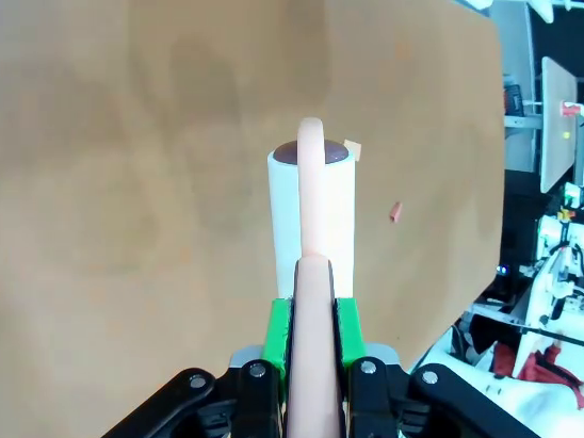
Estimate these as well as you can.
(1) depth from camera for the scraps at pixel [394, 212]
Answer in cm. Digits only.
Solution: 47.3
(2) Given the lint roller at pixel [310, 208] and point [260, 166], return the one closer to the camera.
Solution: lint roller at pixel [310, 208]
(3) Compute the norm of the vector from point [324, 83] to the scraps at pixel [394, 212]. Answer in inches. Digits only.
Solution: 7.6
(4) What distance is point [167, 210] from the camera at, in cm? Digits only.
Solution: 27.6
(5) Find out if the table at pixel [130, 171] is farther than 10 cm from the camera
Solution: Yes.
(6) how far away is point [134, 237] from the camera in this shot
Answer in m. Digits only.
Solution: 0.261
